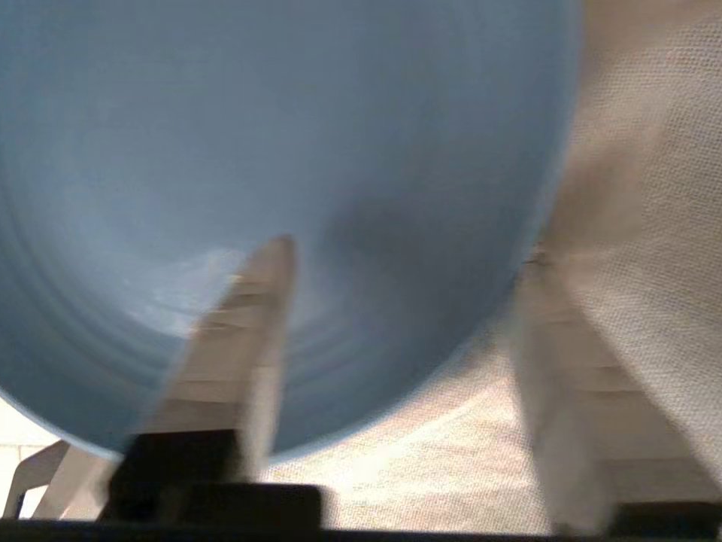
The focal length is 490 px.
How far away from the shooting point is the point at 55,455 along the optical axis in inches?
19.63

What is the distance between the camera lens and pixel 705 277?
100 millimetres

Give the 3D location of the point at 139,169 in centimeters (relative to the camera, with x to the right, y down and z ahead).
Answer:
(-7.0, -3.2, 15.2)

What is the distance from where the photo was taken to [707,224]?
0.328 feet

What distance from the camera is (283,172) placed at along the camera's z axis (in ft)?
0.46

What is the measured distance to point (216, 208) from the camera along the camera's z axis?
0.15 meters

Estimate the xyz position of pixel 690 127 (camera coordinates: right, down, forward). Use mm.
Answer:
(69, -30, 101)

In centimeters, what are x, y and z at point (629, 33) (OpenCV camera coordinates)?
(5.9, -5.3, 10.7)

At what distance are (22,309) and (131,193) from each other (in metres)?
0.05

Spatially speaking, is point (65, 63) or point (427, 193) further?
point (65, 63)

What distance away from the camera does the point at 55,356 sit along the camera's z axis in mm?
145

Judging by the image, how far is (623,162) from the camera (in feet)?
0.35

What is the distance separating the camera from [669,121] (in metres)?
0.10

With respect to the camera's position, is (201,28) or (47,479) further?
(47,479)

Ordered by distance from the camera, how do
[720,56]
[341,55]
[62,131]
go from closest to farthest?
[720,56]
[341,55]
[62,131]

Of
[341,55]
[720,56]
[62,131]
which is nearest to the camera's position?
[720,56]

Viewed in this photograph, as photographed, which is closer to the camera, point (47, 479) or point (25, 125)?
point (25, 125)

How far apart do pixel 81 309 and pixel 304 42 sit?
10.7 cm

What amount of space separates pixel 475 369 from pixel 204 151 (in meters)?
0.10

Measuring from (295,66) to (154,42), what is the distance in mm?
46

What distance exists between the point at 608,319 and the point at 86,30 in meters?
0.16

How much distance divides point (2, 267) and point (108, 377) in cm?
4.8

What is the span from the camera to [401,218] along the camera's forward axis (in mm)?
124
